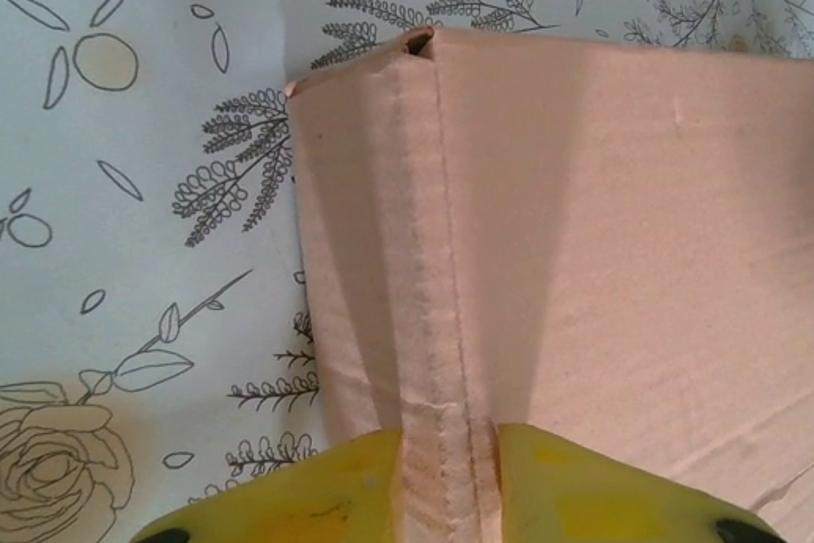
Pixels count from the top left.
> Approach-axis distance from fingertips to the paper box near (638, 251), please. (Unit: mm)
33 mm.
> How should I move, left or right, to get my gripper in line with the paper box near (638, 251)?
Right.
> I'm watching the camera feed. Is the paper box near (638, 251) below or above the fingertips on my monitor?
Above.
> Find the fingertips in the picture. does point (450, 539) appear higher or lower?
Lower.
